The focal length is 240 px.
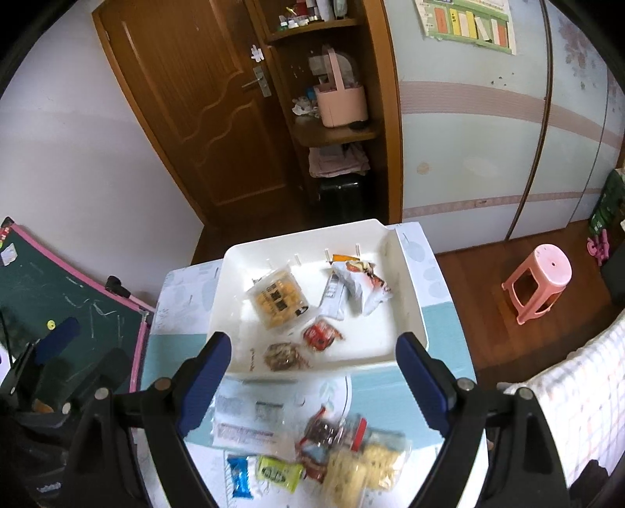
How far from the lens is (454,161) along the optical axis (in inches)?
28.86

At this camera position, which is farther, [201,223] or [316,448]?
[201,223]

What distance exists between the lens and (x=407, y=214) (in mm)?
956

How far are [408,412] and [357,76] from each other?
960 millimetres

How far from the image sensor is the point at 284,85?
980 mm

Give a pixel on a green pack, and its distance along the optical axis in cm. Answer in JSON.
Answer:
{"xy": [279, 473], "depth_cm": 24.6}

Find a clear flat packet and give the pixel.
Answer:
[250,426]

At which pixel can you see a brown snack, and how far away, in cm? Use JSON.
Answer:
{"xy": [283, 356], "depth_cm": 35.5}

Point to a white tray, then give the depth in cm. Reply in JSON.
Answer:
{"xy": [410, 297], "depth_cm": 32.4}

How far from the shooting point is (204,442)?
1.016 ft

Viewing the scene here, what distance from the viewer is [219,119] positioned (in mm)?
1109

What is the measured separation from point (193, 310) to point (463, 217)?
115.3 cm

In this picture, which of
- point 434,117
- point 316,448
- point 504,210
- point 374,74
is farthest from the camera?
point 504,210

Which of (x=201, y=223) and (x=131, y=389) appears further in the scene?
(x=201, y=223)

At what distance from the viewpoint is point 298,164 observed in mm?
1416

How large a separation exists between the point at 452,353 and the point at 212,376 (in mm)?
360

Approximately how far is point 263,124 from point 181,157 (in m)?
0.590

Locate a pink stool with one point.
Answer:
(539, 281)

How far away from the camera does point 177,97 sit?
94.1cm

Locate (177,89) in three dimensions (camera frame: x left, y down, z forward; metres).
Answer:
(0.773, -1.018, 0.895)

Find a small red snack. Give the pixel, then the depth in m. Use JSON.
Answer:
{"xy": [320, 334], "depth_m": 0.364}

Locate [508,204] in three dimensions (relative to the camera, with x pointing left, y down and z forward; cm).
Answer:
(-99.7, -33.1, 88.5)

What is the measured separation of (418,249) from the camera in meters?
0.447
